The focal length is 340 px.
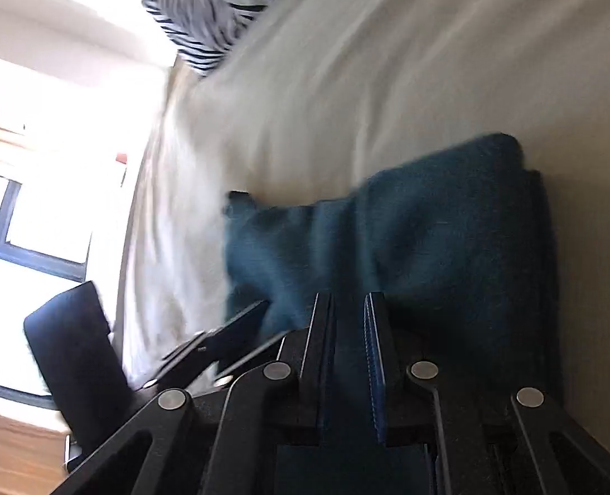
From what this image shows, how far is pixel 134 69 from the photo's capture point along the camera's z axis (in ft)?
6.069

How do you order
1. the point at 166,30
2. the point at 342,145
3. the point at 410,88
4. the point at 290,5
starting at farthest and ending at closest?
the point at 166,30
the point at 290,5
the point at 342,145
the point at 410,88

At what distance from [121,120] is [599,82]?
7.513 feet

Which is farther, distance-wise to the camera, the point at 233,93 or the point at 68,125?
the point at 68,125

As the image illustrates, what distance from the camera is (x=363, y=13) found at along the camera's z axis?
0.829 ft

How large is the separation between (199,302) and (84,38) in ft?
7.257

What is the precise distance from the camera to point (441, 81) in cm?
17.6

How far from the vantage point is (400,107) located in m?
0.201

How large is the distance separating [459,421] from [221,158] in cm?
43.1

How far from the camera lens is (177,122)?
751 mm

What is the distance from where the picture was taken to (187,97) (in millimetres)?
746

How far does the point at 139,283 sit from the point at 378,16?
671mm

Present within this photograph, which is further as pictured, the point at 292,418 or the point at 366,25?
the point at 366,25

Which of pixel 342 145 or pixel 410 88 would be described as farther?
pixel 342 145

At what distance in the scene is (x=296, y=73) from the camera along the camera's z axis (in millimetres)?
328

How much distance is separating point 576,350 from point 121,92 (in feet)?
7.606

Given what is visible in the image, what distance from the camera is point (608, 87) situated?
0.310ft

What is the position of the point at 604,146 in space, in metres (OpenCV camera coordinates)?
(0.124, -0.040, 0.098)

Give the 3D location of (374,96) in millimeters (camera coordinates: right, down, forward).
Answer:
(48, -106, 222)

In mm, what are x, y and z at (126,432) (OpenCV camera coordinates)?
(-40, 41, 60)

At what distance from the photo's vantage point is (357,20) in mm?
258

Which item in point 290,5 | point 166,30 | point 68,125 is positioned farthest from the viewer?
point 68,125
